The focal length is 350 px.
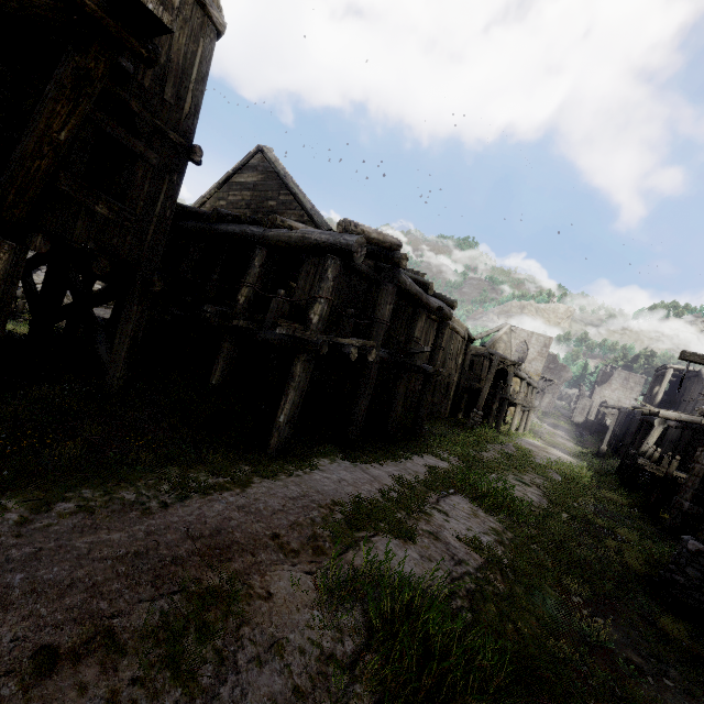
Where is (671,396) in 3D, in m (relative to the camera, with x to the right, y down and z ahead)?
(33.11, 4.62, 36.47)

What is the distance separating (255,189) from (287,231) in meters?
5.71

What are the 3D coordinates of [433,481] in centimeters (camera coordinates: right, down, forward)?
(191, 301, 821)

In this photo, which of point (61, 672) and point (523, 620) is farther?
point (523, 620)

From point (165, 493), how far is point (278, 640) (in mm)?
2444

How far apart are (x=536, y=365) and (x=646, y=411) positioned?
70.6 feet

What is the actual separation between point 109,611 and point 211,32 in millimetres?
9575

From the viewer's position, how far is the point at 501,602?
181 inches

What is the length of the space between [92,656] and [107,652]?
3.4 inches

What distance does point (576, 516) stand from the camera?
9.79 metres

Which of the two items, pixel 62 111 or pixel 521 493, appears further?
pixel 521 493

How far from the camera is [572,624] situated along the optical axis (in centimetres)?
486

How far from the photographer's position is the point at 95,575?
3113mm

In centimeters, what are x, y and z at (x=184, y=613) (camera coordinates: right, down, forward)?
(-146, 227, 306)

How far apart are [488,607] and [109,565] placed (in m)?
4.29

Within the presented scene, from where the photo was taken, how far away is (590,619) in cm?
501

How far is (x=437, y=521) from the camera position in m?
6.23

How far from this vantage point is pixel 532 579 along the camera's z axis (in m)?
5.52

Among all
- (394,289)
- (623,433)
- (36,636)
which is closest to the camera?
(36,636)

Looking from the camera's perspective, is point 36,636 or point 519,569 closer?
point 36,636

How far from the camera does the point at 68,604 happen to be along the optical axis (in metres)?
2.80

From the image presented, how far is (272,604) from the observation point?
3.41 m

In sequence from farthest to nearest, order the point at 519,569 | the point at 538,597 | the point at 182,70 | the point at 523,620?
the point at 182,70
the point at 519,569
the point at 538,597
the point at 523,620
